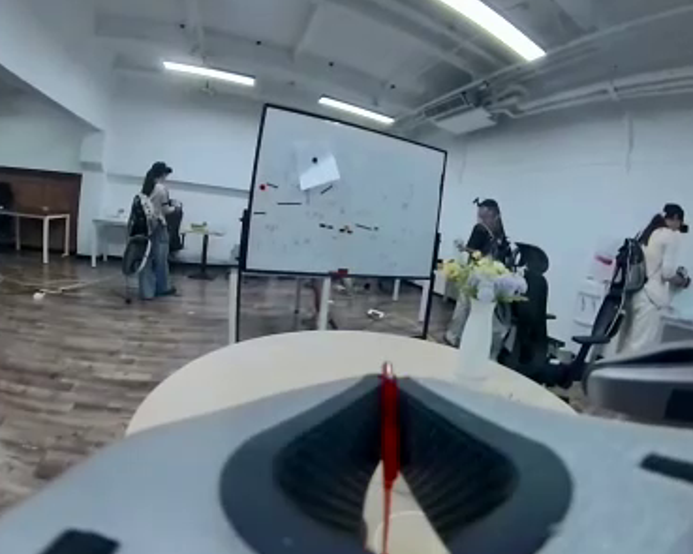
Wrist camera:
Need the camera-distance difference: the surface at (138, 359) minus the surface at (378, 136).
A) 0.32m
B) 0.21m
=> A
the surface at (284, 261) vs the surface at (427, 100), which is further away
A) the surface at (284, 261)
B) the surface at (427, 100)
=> B
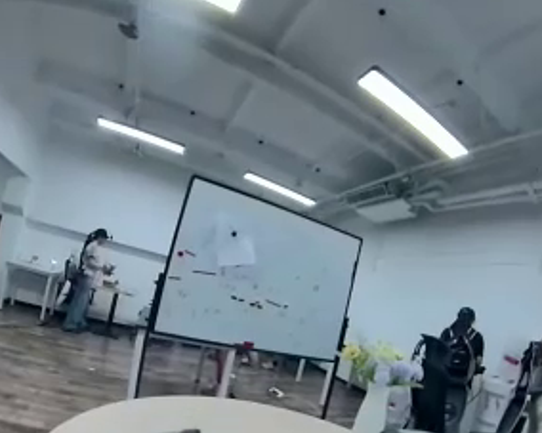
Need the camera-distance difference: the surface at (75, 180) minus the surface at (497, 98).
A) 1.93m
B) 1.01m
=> A
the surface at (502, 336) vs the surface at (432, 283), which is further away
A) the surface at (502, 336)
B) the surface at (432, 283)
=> B
